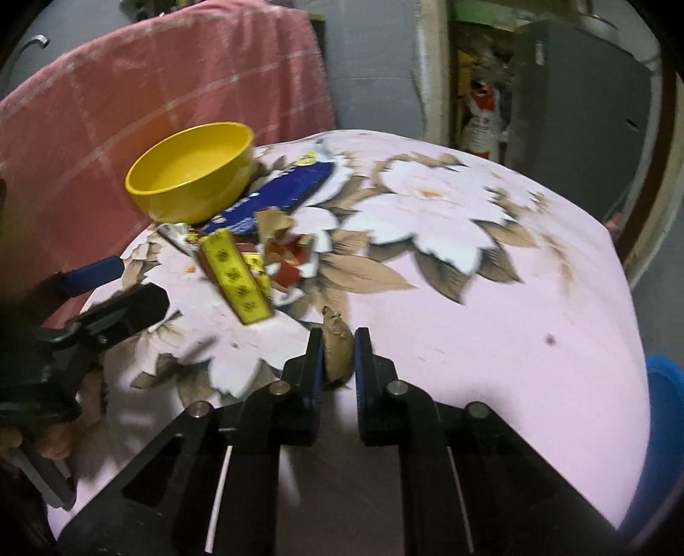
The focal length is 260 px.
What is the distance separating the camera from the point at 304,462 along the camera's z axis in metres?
0.089

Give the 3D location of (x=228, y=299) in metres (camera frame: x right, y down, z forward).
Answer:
(-0.057, 0.014, 0.131)

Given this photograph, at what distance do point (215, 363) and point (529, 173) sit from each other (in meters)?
1.098

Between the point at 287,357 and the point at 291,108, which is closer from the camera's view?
the point at 287,357

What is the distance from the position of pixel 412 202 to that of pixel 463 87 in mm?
1363

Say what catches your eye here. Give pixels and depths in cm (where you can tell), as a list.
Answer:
- blue bin (660, 424)
- yellow bowl (192, 174)
- blue wrapper (281, 196): 20.0 cm
- crumpled brown paper scrap (337, 345): 10.8 cm
- torn yellow-and-red carton (239, 278): 12.7 cm
- table (491, 300): 11.8 cm

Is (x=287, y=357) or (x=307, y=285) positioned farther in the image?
(x=307, y=285)

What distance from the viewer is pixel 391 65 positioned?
424 millimetres

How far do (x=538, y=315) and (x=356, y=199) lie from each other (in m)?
0.145

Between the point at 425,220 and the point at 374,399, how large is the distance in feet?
0.400

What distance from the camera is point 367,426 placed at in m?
0.063

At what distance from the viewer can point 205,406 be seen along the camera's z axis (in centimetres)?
6.4

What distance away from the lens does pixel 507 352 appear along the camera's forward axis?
0.099 m

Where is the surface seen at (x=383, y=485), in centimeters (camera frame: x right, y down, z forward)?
(1.8, 8.5, 7.7)

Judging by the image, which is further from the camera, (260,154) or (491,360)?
(260,154)

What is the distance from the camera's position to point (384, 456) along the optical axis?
87 millimetres

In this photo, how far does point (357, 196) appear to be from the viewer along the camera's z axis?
191 mm

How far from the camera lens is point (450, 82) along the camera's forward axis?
1.478ft
